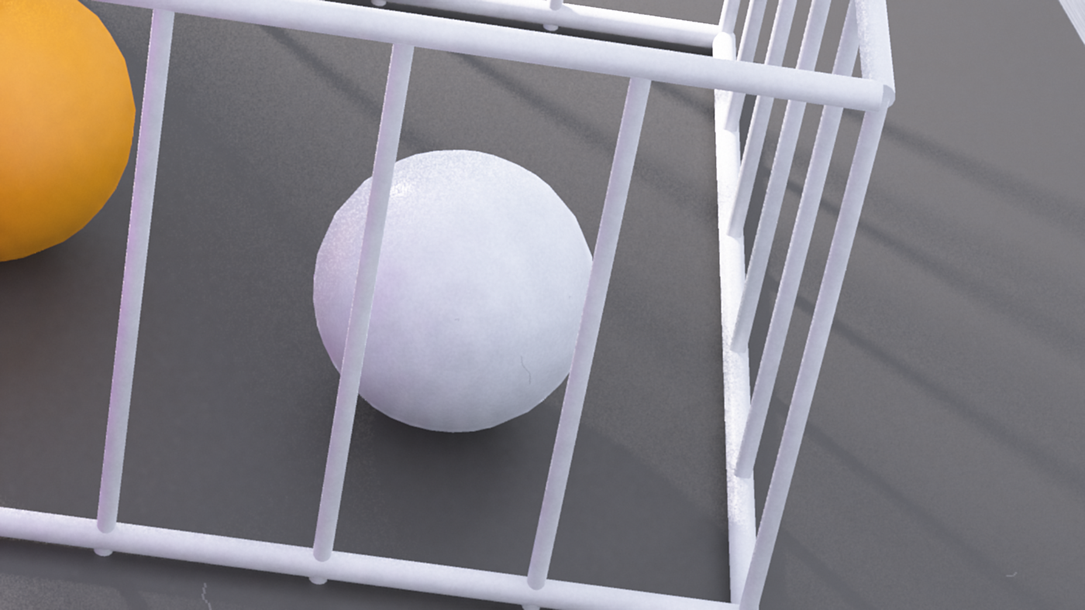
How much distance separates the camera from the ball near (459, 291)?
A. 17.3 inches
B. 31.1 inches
B
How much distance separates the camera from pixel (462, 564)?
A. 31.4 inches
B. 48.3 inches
A
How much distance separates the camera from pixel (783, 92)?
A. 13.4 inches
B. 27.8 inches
B
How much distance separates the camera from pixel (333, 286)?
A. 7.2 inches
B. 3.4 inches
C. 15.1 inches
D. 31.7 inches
D
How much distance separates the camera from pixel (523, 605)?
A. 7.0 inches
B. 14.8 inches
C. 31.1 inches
C
